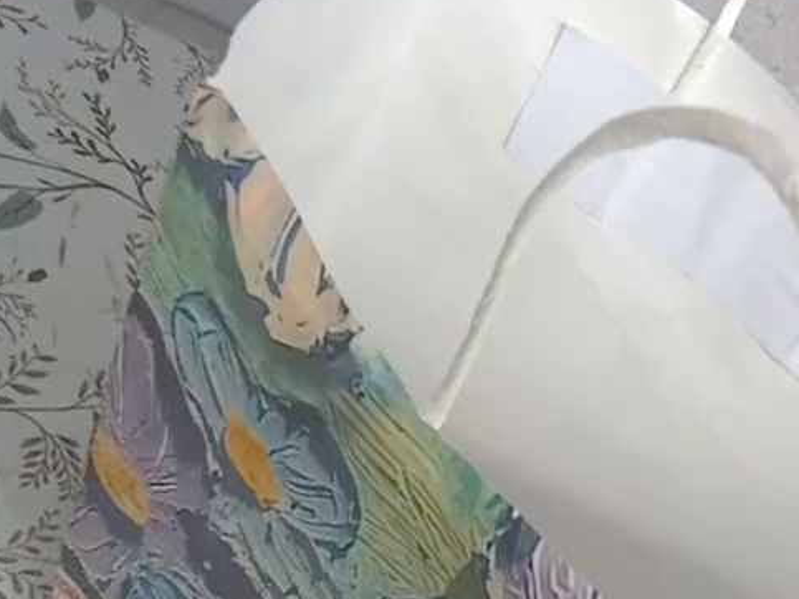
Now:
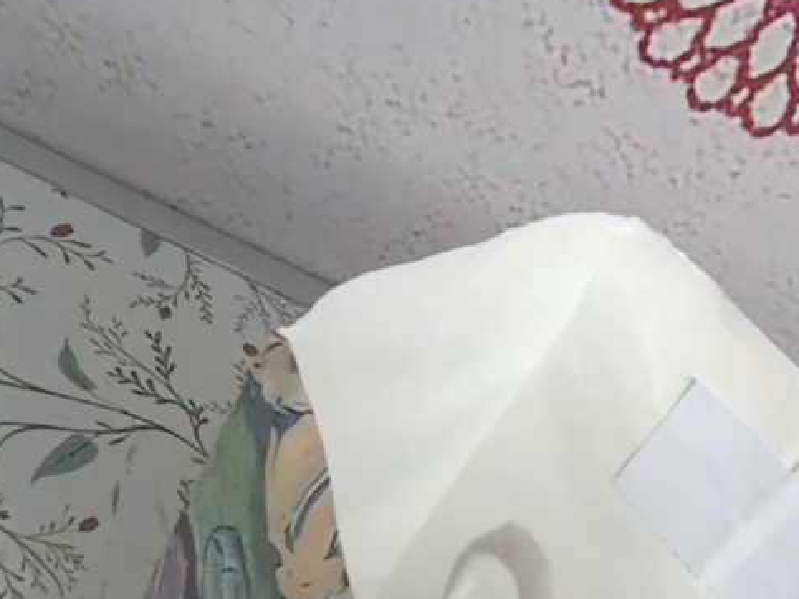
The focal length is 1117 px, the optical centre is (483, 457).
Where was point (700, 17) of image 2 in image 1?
out of view
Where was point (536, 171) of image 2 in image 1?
out of view
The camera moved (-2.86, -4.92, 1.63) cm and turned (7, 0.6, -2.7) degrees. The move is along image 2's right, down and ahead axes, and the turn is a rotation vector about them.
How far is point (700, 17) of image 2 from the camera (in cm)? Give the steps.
Match in image 1: out of view, so can't triangulate
Estimated depth: about 48.7 cm
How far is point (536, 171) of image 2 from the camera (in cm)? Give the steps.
Match in image 1: out of view, so can't triangulate
Estimated depth: about 55.3 cm
